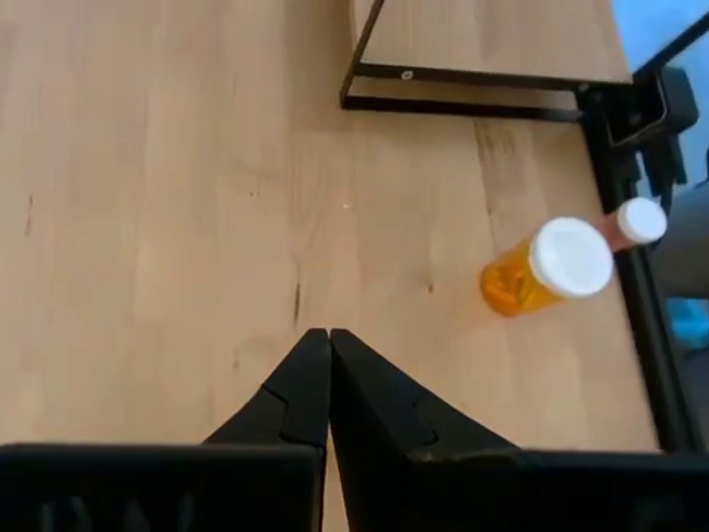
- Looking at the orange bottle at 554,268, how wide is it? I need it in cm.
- 4.0 centimeters.
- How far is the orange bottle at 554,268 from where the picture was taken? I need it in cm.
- 25.4 centimeters.
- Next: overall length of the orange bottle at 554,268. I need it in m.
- 0.076 meters.
